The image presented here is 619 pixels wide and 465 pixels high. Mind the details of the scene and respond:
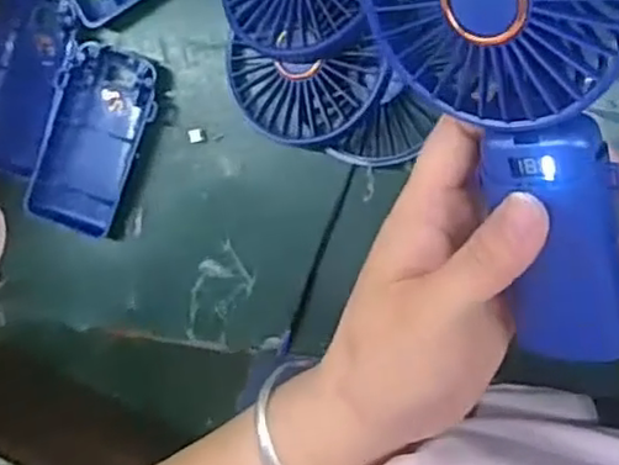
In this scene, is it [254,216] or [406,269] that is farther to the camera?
[254,216]

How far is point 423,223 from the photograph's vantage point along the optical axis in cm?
27.9

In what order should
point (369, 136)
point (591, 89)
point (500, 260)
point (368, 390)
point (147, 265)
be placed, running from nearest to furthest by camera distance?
point (591, 89), point (500, 260), point (368, 390), point (369, 136), point (147, 265)

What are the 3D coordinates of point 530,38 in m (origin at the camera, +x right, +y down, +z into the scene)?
(0.064, -0.056, 0.224)

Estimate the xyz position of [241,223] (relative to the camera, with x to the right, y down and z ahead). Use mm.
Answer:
(-35, -5, 424)

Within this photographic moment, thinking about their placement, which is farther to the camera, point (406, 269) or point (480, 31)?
point (406, 269)

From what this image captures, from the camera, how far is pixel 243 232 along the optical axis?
1.390ft

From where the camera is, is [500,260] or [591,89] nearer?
[591,89]

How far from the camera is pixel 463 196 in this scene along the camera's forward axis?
0.950ft

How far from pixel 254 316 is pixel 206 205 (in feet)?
0.21

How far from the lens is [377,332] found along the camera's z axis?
0.928ft

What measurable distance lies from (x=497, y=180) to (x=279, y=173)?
0.17 m

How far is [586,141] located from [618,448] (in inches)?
7.59

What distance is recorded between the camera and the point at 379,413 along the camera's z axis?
29.2 centimetres

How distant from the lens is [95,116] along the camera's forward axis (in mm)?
425

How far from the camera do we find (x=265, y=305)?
1.385 ft

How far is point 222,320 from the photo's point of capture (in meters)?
0.43

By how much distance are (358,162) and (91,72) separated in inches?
5.65

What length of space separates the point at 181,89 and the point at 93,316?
131 millimetres

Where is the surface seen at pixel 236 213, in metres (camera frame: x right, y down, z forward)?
(-0.038, -0.010, 0.424)

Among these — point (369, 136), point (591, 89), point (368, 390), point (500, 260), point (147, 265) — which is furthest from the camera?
point (147, 265)

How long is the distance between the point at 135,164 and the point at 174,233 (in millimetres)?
41

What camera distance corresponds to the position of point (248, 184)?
0.42 m
